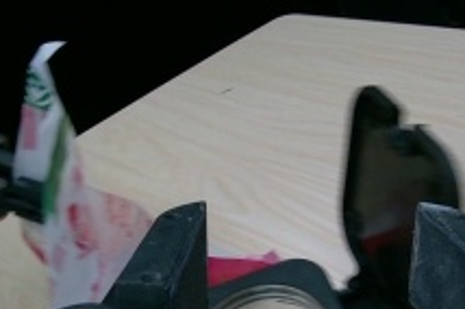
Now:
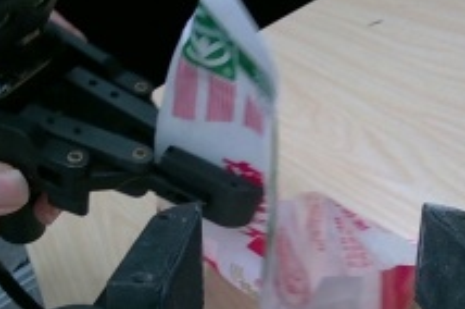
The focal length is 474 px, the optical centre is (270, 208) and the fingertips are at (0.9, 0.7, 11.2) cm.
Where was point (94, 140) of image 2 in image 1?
out of view
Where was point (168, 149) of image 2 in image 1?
[19, 178]
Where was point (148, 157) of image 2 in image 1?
[3, 185]
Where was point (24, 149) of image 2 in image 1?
out of view
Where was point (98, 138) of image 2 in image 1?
out of view
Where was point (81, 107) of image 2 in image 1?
out of view
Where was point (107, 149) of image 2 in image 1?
out of view
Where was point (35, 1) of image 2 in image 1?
out of view
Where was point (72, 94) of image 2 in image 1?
out of view
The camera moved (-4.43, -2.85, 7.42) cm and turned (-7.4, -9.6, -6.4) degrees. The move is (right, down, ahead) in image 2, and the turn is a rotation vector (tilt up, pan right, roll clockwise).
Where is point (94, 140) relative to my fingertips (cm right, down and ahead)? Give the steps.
In image 1: out of view, so can't triangulate
Estimated depth: about 17.1 cm
Right of the camera = (x - centre x) * depth / focal length = (94 - 270) * 17.1 / 474 = -6.3 cm
Down from the camera = (y - centre y) * depth / focal length = (140 - 208) * 17.1 / 474 = -2.5 cm
Offset = (right, down, depth) - fingertips = (-6.3, -2.5, 17.1) - (0.9, 0.7, 11.2) = (-7.2, -3.2, 5.9) cm
Is that point where the fingertips would close? no
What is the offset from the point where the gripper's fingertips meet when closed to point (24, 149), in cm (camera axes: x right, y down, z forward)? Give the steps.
In image 1: out of view, so can't triangulate
Estimated depth: about 16.3 cm
Right of the camera = (x - centre x) * depth / focal length = (24 - 270) * 16.3 / 474 = -8.5 cm
Down from the camera = (y - centre y) * depth / focal length = (149 - 208) * 16.3 / 474 = -2.0 cm
Offset = (right, down, depth) - fingertips = (-8.5, -2.0, 16.3) - (0.9, 0.7, 11.2) = (-9.4, -2.7, 5.1) cm
Is that point where the fingertips would close? no
